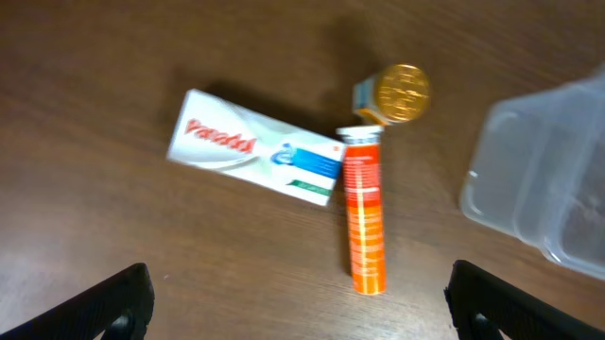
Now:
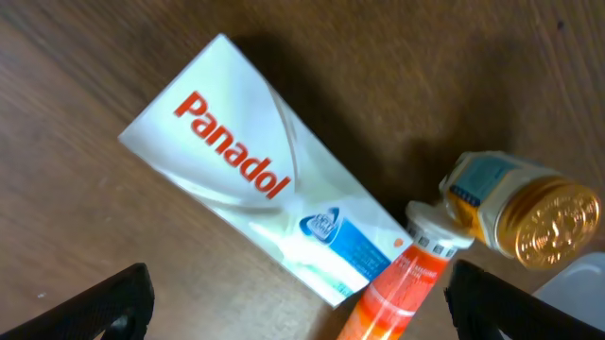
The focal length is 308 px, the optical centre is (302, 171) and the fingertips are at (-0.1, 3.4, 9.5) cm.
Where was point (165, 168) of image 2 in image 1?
[192, 161]
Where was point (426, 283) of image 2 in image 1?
[370, 164]
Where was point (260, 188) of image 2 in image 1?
[242, 150]
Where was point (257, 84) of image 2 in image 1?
[217, 102]
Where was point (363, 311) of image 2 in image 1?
[348, 204]
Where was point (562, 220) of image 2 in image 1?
[401, 85]
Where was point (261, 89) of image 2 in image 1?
[220, 103]
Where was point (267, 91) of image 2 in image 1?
[223, 103]
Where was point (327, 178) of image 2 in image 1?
[274, 130]
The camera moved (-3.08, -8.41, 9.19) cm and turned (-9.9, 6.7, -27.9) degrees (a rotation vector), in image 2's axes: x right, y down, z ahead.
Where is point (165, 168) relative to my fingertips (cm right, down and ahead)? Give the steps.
In image 1: (192, 161)
Lens distortion: small
Corrected for the turn = (192, 161) rotated by (9.9, -6.7, 27.9) degrees = (179, 43)
Parallax in y = 43 - 168 = -125 px
Pixels from centre = 43 - 171 = -128 px
Depth = (focal length * move down - pixels from centre * move ahead) / parallax = (308 * (-8.41) - (-128) * 9.19) / (-125) = (-2590.28 - (-1176.32)) / (-125) = -1413.96 / (-125) = 11.3 cm
Right of the camera = (x - centre x) * depth / focal length = (165 - 302) * 11.3 / 308 = -5.0 cm
Down from the camera = (y - centre y) * depth / focal length = (168 - 171) * 11.3 / 308 = -0.1 cm
From the fingertips = (right, down, depth) - fingertips = (-5.0, -0.1, 11.3) - (-0.1, 3.4, 9.5) = (-4.9, -3.5, 1.8) cm
Between the fingers? no
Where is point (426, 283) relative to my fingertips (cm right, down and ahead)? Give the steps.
In image 1: (370, 164)
Lens distortion: small
Corrected for the turn = (370, 164) rotated by (9.9, -6.7, 27.9) degrees = (343, 137)
Parallax in y = 137 - 283 = -146 px
Pixels from centre = 137 - 171 = -34 px
Depth = (focal length * move down - pixels from centre * move ahead) / parallax = (308 * (-8.41) - (-34) * 9.19) / (-146) = (-2590.28 - (-312.46)) / (-146) = -2277.82 / (-146) = 15.6 cm
Right of the camera ~ 6.4 cm
Down from the camera ~ 5.8 cm
From the fingertips = (right, down, depth) - fingertips = (6.4, 5.8, 15.6) - (-0.1, 3.4, 9.5) = (6.5, 2.4, 6.1) cm
Between the fingers? no
